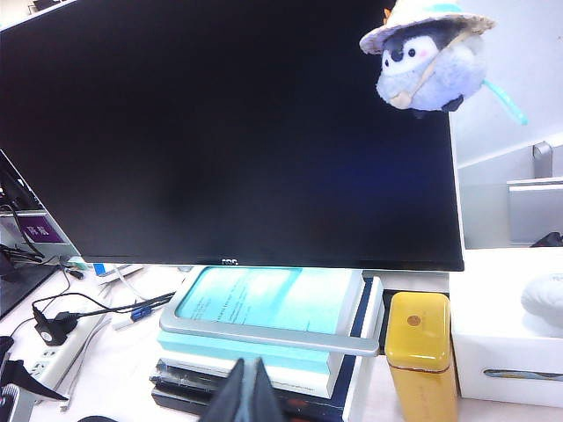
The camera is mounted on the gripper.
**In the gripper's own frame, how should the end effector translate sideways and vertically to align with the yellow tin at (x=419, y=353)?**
The sideways and vertical offset from the gripper's axis to the yellow tin at (x=419, y=353) is 5.2 inches to the right and 9.3 inches down.

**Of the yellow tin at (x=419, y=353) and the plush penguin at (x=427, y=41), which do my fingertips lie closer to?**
My pick is the plush penguin.

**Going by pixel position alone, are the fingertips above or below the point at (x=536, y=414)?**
The fingertips appear above the point at (x=536, y=414) in the photo.

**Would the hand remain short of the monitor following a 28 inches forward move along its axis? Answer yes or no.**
no

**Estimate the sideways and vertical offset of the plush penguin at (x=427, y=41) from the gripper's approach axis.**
The gripper should go 3.2 inches to the right and 1.8 inches up.

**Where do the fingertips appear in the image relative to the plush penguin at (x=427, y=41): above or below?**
In the image, the fingertips are below the plush penguin at (x=427, y=41).

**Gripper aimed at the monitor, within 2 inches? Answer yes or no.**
no

